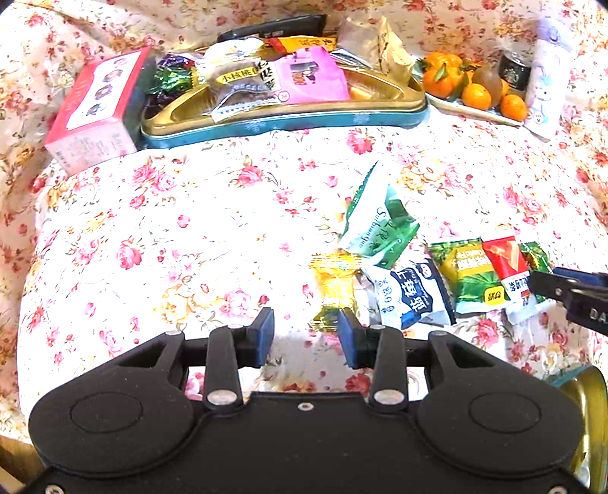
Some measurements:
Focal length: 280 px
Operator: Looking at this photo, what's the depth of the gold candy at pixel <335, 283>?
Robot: ~178 mm.
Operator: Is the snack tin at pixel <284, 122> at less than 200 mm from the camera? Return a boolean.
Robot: False
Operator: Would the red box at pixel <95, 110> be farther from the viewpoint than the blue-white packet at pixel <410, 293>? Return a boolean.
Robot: True
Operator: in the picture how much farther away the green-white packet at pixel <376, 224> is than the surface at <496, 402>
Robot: ~127 mm.
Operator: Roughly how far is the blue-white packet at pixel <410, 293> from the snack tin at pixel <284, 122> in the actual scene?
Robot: ~178 mm.
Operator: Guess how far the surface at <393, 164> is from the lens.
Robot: ~243 mm.
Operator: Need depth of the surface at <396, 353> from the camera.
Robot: ~82 mm.
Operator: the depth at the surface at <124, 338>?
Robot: ~161 mm.
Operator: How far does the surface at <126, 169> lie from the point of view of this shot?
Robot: ~227 mm.
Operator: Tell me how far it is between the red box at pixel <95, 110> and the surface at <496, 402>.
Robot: ~329 mm.
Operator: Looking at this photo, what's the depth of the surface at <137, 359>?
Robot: ~75 mm.
